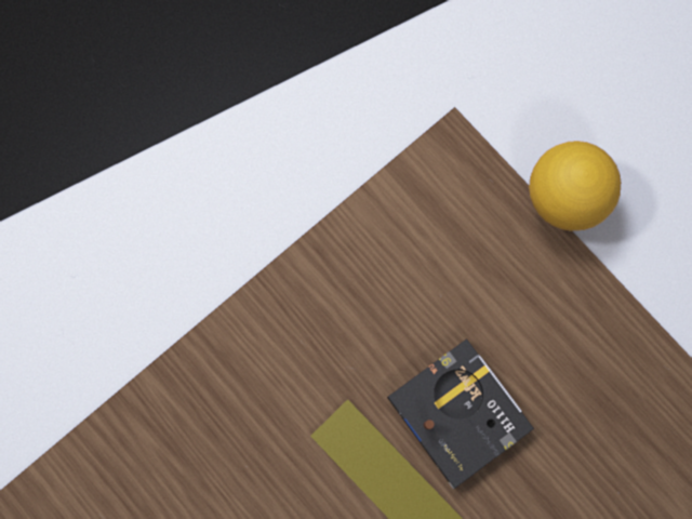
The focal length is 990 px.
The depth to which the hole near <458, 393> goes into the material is 0.8 centimeters.
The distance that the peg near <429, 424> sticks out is 1.7 centimeters.
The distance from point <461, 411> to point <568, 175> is 16.0 centimeters.
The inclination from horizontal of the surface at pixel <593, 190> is 24°.
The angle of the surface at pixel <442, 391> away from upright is 90°.
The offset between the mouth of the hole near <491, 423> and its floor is 0.7 centimeters.
